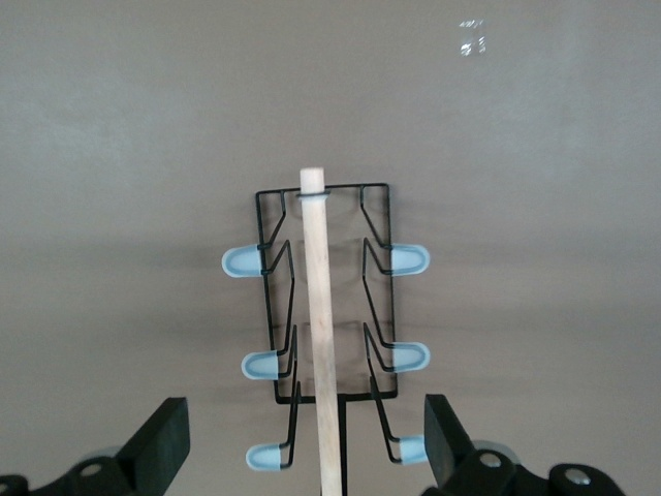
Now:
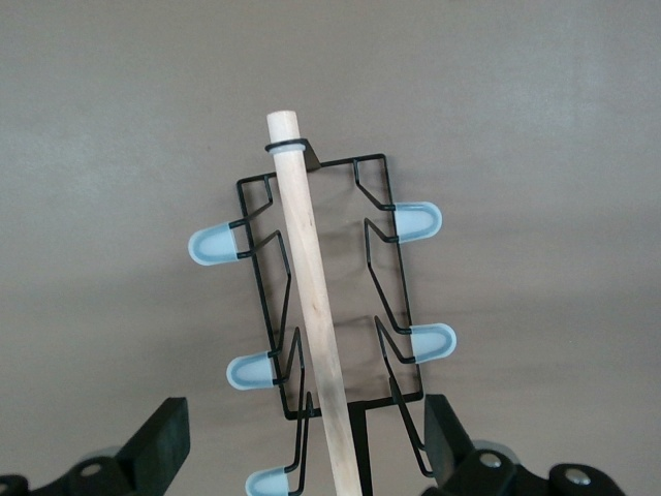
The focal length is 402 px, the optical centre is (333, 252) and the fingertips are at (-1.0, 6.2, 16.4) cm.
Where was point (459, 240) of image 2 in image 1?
[443, 264]
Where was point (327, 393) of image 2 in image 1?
[323, 390]
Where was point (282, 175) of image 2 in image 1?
[307, 218]
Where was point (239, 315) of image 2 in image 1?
[244, 309]
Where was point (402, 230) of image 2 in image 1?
[396, 266]
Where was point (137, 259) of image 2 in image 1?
[159, 250]
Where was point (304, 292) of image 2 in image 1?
[313, 311]
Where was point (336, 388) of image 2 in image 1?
[330, 386]
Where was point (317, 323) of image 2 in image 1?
[321, 335]
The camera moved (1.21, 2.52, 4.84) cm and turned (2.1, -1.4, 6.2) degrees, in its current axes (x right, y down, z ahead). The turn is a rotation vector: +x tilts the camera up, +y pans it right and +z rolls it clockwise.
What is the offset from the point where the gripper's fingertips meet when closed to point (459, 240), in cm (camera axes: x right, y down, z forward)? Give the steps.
Same point in image 1: (443, 264)
Lens distortion: small
Corrected for the turn = (443, 264) rotated by (-2.1, 1.4, -6.2) degrees = (455, 266)
Parallax in y = 266 − 240 = 26 px
Pixels from centre = 266 − 252 = 14 px
Depth = (focal length × move down − pixels from centre × move ahead) ÷ parallax = (402 × 2.52 − 14 × 4.84) ÷ 26 = (1013.04 − 67.76) ÷ 26 = 945.28 ÷ 26 = 36.4 cm
Right of the camera = (x − centre x) × depth ÷ focal length = (459 − 333) × 36.4 ÷ 402 = 11.4 cm
Down from the camera = (y − centre y) × depth ÷ focal length = (240 − 252) × 36.4 ÷ 402 = -1.1 cm
Offset = (right, down, depth) − fingertips = (11.4, -1.1, 36.4) − (-1.0, 6.2, 16.4) = (12.4, -7.3, 20.0) cm
Would closing now pinch that exact spot? no
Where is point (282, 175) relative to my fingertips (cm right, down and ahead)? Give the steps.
Same point in image 1: (307, 218)
Lens distortion: small
Corrected for the turn = (307, 218) rotated by (-2.1, 1.4, -6.2) degrees = (314, 235)
Parallax in y = 235 − 175 = 60 px
Pixels from centre = 235 − 252 = -17 px
Depth = (focal length × move down − pixels from centre × move ahead) ÷ parallax = (402 × 2.52 − (-17) × 4.84) ÷ 60 = (1013.04 − (-82.28)) ÷ 60 = 1095.32 ÷ 60 = 18.3 cm
Right of the camera = (x − centre x) × depth ÷ focal length = (282 − 333) × 18.3 ÷ 402 = -2.3 cm
Down from the camera = (y − centre y) × depth ÷ focal length = (175 − 252) × 18.3 ÷ 402 = -3.5 cm
Offset = (right, down, depth) − fingertips = (-2.3, -3.5, 18.3) − (-1.0, 6.2, 16.4) = (-1.3, -9.7, 1.9) cm
Would closing now pinch that exact spot? no
